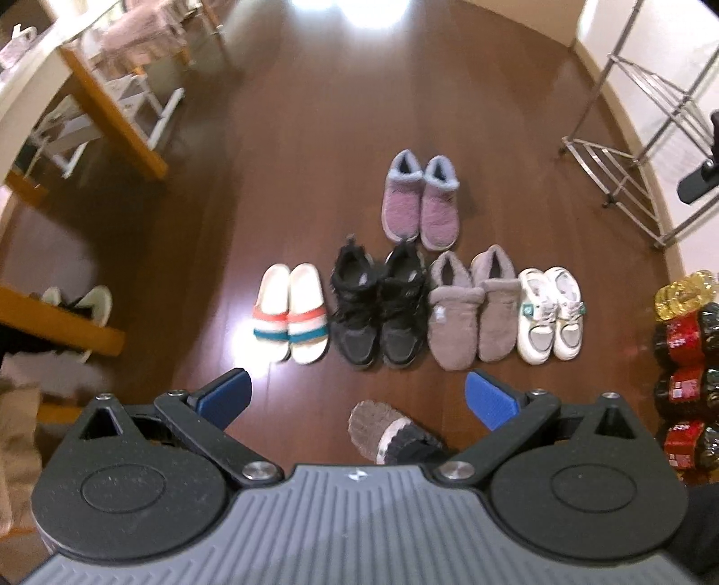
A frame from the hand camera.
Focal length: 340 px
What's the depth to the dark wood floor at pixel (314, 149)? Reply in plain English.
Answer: It's 973 millimetres away.
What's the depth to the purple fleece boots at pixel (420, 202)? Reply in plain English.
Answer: 826 millimetres or so.
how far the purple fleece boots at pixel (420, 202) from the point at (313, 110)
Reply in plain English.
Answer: Estimated: 545 millimetres.
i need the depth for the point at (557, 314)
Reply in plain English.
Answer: 727 millimetres or so.
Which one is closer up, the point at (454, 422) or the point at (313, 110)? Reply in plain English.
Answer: Going with the point at (454, 422).
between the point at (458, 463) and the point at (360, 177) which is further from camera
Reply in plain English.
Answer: The point at (360, 177) is the farther one.
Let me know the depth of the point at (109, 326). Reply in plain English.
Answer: About 841 millimetres from the camera.
